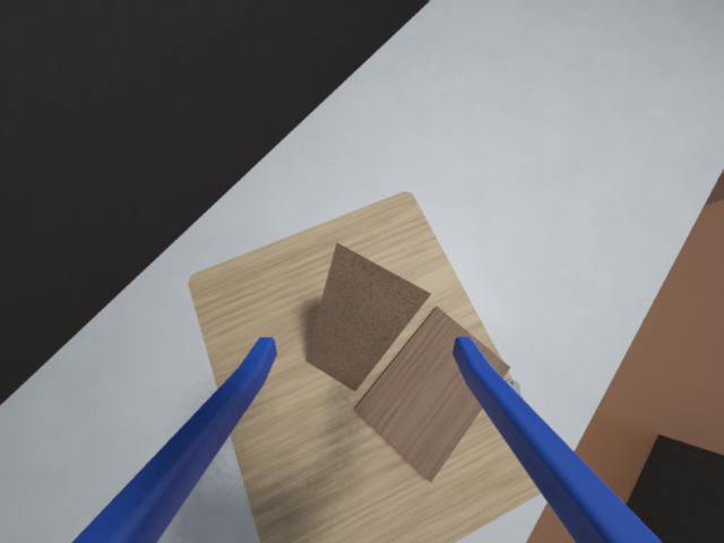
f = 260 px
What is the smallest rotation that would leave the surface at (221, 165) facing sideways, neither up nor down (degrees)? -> 0
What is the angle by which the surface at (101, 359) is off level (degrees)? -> 0
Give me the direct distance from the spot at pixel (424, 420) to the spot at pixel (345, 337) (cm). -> 15.3
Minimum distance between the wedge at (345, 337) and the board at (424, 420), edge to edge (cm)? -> 1.1
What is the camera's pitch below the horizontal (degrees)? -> 76
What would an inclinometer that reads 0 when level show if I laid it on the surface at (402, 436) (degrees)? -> 0
